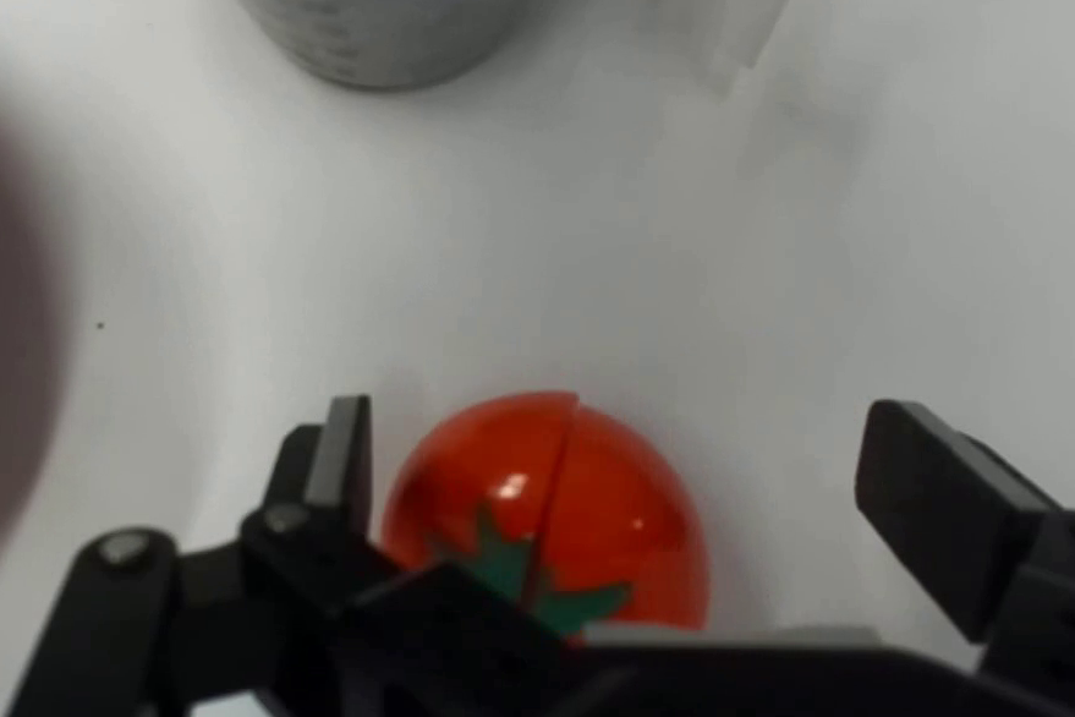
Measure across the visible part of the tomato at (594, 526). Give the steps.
Actual span ≈ 5.7 cm
Edge pixels: (416, 447), (707, 576)
Apparent span = sqrt((707 - 416)^2 + (576 - 447)^2) = 318 px
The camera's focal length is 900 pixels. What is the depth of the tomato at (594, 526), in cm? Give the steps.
Depth = focal length * actual span / apparent span = 900 * 5.7 / 318 = 16.1 cm
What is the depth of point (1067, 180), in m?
0.192
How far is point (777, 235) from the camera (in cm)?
19.4
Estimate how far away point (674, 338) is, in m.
0.193
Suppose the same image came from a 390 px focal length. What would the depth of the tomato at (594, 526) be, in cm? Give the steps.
Depth = focal length * actual span / apparent span = 390 * 5.7 / 318 = 7.0 cm
